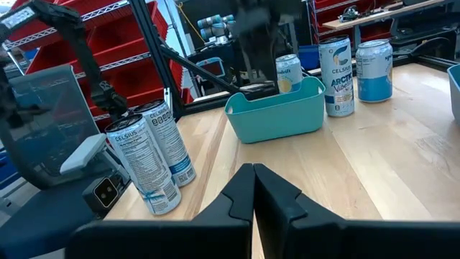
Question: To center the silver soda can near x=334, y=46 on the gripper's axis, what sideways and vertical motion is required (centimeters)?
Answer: right 18.3, then up 5.2

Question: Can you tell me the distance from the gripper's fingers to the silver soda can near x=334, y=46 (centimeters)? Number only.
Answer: 41.1

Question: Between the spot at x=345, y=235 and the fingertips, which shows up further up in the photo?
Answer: the fingertips

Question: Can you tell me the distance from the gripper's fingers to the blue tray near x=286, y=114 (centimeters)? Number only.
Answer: 35.7

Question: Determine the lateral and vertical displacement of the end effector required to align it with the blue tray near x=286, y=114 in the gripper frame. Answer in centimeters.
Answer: right 9.6, then down 7.3

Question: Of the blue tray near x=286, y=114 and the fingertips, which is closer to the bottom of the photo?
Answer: the fingertips

